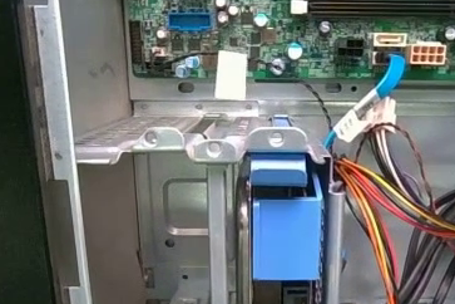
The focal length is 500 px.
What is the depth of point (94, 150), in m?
0.151
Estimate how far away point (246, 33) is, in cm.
26.8
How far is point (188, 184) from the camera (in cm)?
30.9
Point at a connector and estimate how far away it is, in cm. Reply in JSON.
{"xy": [423, 53], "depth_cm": 26.4}
